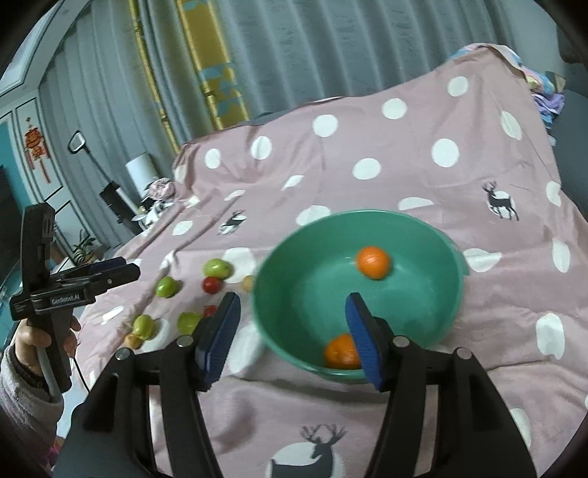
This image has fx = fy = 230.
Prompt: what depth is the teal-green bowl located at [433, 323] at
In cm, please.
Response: Approximately 19.4 centimetres.

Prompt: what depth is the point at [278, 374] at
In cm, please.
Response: Approximately 20.2 centimetres.

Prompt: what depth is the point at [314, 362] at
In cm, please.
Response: Approximately 20.4 centimetres.

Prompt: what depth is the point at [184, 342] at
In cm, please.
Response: Approximately 7.2 centimetres.

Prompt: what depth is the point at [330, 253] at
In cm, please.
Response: Approximately 30.2 centimetres.

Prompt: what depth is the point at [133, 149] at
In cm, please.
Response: Approximately 116.6 centimetres.

